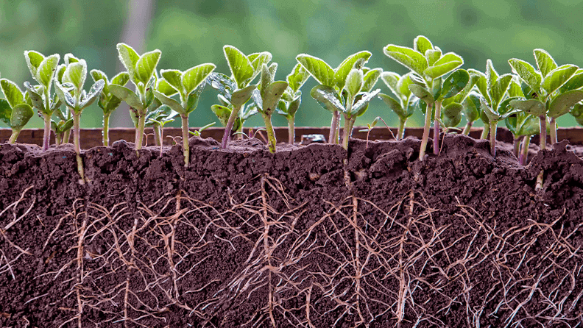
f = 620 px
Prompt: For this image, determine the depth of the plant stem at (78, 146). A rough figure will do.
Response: 500 mm

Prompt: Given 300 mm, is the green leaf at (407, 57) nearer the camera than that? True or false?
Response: false

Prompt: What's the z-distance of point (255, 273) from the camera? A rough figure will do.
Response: 519 mm

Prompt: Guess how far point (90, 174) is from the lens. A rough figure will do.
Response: 505 mm

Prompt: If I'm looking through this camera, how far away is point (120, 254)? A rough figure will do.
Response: 511 mm

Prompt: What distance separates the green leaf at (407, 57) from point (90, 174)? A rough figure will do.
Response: 272 mm

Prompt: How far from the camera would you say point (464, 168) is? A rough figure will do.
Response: 506 mm

